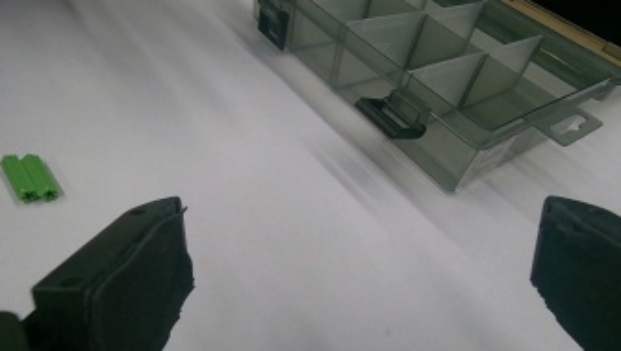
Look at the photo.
Input: Distance, the green block at (x=30, y=175) to the point at (x=284, y=8)? Tell me briefly.
Output: Straight line: 164 mm.
Input: What depth would a depth sensor at the camera report for the box at (x=432, y=51)? Tell me briefly.
Output: Roughly 252 mm.
Input: How far off is the box at (x=432, y=51) from the point at (x=607, y=346)? Tell me briefly.
Output: Looks like 213 mm.
Input: Do you think the green block at (x=30, y=175) or the point at (x=41, y=17) is closer to the camera? Tell me briefly.
Output: The green block at (x=30, y=175).
Input: whats closer to the camera the point at (x=418, y=155) or the point at (x=607, y=346)
Tell me briefly.
Output: The point at (x=607, y=346) is closer to the camera.
Input: How much more remote from the camera is the point at (x=284, y=8) than the point at (x=238, y=160)? Tell me briefly.
Output: The point at (x=284, y=8) is 55 mm farther back.
Input: In terms of depth, which comes first from the camera: the point at (x=314, y=171) or the point at (x=342, y=78)? Tell me briefly.
Output: The point at (x=314, y=171) is closer.
